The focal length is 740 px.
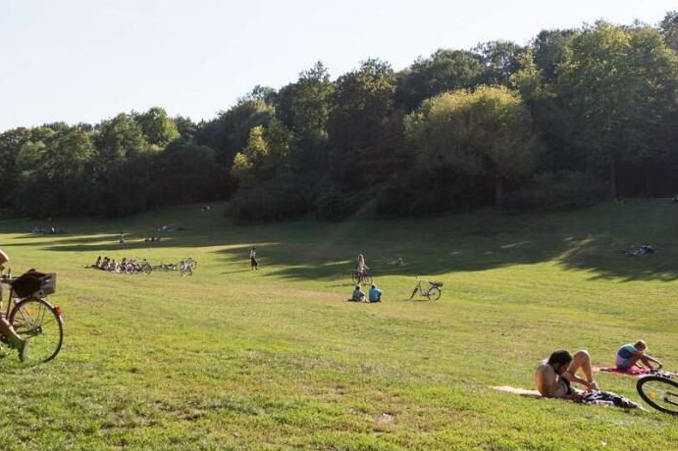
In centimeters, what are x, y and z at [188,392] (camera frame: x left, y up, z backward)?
(183, -195, -884)

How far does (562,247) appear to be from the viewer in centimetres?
5030

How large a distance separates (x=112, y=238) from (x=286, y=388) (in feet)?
215

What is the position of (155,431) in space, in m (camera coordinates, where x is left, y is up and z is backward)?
(1.85, -2.01, -7.34)

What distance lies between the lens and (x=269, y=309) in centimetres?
2233

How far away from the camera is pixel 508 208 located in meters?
65.9

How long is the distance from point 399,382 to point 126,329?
17.6ft

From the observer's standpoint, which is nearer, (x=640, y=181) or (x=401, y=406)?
(x=401, y=406)

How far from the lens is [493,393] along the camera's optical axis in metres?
10.9

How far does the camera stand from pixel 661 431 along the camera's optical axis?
31.1 feet

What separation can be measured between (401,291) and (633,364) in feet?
69.9

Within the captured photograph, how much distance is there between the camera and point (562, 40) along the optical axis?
82416mm

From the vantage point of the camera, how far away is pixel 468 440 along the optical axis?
25.7ft

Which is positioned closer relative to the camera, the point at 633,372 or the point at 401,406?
the point at 401,406

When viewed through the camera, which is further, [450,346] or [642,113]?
[642,113]

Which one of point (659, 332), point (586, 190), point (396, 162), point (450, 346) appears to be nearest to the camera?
point (450, 346)

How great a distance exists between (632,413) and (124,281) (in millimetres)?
21821

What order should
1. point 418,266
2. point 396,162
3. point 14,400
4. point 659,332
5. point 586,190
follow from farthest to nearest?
point 396,162 > point 586,190 > point 418,266 > point 659,332 > point 14,400

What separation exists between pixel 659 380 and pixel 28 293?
29.8ft

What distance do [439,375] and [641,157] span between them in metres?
62.7

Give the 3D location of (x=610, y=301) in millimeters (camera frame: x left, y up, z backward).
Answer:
(-10608, -2843, -32093)

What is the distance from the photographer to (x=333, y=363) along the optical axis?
37.7 ft

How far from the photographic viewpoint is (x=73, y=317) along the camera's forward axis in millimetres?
13954
